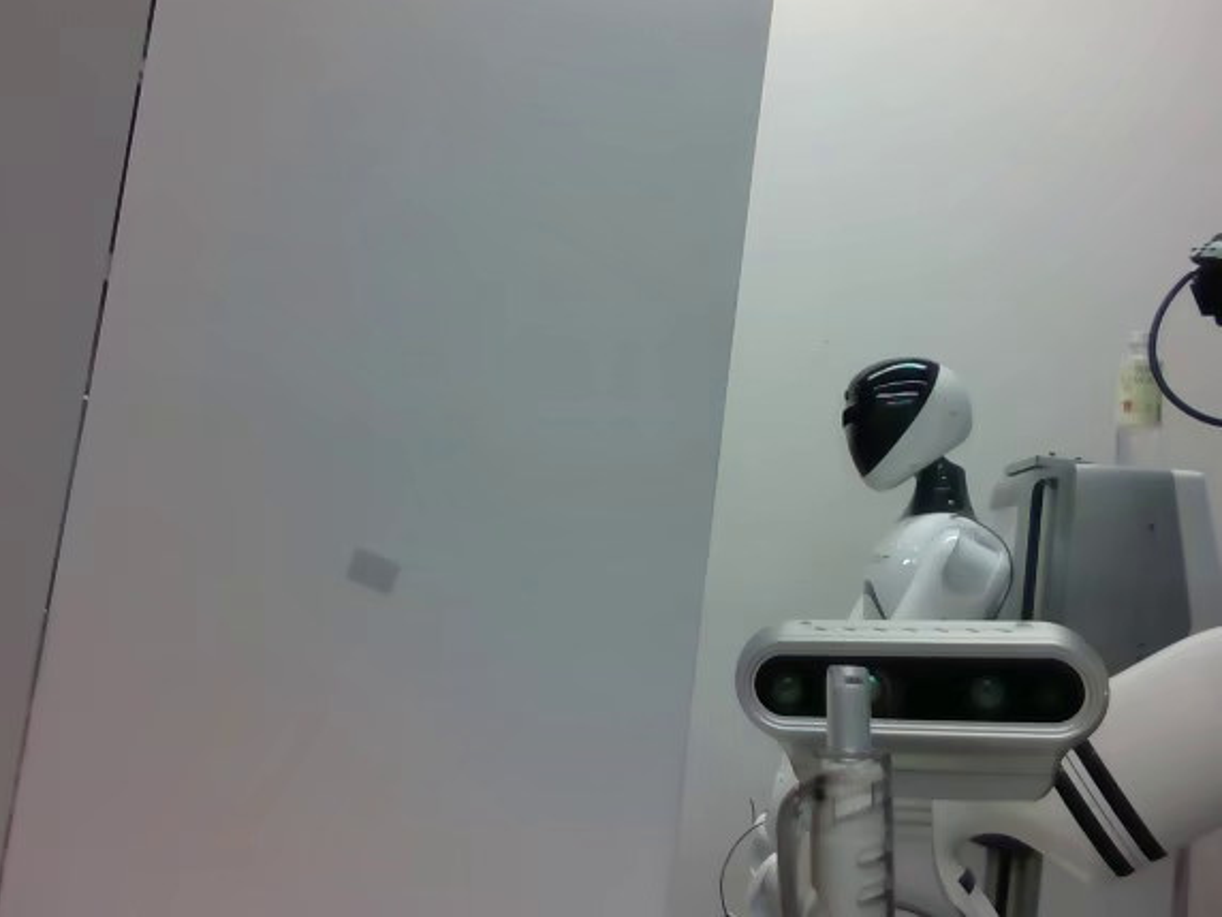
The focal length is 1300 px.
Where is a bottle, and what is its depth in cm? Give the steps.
Pixel: (1144, 405)
Endpoints: (1140, 334), (1140, 467)
Size in the image = 467 − 334 = 133 px
Physical size ≈ 21.3 cm
Distance = focal length × physical size / size in the image = 1300 × 21.3 / 133 = 208.2 cm
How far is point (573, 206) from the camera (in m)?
0.812
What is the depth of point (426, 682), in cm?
79.0
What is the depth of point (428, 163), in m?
0.824
